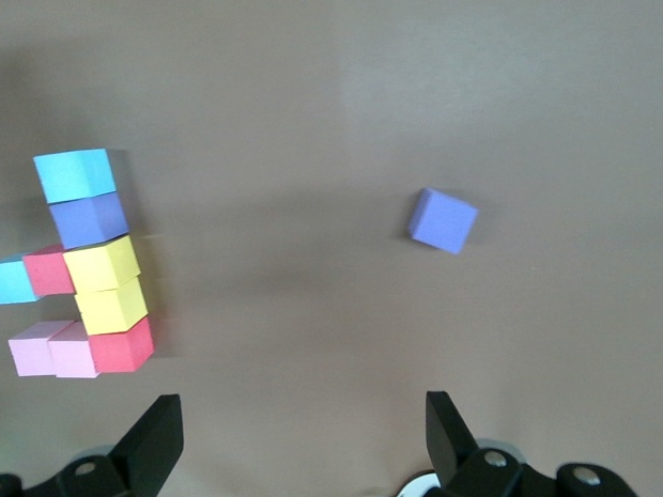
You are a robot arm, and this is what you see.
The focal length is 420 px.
the spot at pixel (500, 81) depth ... 0.51 meters
the spot at pixel (507, 33) depth ... 0.49 meters
the spot at pixel (281, 160) depth ... 0.56 meters
the spot at pixel (196, 145) depth ... 0.56 meters
the spot at pixel (72, 328) depth ... 0.62 meters
the spot at pixel (325, 476) depth ... 0.70 meters
